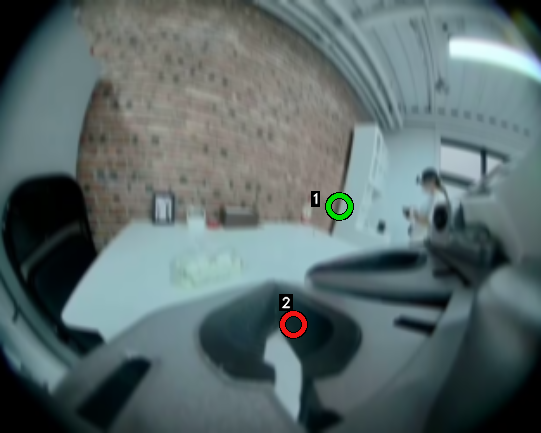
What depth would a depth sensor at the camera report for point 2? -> 7.6 cm
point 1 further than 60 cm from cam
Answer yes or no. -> Yes
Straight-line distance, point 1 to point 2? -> 168.2 cm
